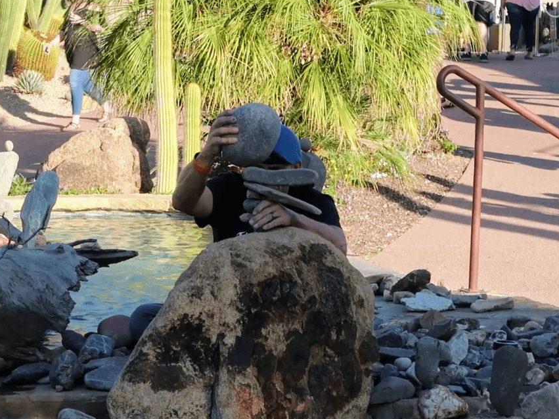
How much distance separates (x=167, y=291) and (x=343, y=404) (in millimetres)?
2637

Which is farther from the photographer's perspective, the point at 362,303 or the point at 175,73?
the point at 175,73

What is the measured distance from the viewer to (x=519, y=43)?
21575 millimetres

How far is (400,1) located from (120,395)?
7322mm

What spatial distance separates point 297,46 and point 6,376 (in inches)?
238

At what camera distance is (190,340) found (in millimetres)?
2895

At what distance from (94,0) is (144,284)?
4800mm

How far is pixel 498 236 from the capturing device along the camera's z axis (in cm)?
808

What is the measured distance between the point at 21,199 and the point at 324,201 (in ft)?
17.5

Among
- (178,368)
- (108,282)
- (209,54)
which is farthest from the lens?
(209,54)

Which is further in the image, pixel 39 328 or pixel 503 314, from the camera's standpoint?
pixel 503 314

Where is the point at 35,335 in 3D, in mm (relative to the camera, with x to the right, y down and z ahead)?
(-916, 472, 3648)

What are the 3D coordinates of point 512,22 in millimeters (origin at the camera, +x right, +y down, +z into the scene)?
(4457, -3595, 18480)

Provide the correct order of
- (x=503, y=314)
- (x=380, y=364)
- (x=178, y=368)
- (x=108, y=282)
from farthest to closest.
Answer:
(x=108, y=282)
(x=503, y=314)
(x=380, y=364)
(x=178, y=368)

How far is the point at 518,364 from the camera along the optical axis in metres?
3.14

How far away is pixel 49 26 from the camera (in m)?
18.3

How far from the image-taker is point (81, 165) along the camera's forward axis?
9.57 meters

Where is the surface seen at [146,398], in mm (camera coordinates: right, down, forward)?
(-387, 550, 2821)

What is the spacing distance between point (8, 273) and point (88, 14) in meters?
6.72

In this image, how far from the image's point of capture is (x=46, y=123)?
51.8 ft

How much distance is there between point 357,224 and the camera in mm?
9099

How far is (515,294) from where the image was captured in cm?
653
